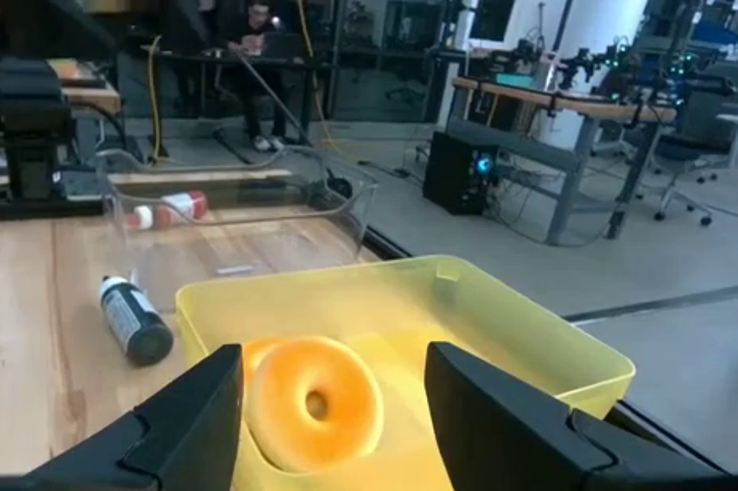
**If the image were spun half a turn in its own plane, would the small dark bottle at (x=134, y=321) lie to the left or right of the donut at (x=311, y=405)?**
right

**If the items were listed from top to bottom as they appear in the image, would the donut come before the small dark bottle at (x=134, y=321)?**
no

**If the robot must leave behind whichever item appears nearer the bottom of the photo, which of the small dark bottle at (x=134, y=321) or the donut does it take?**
the small dark bottle

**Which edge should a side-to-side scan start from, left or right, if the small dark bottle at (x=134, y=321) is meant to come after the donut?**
right

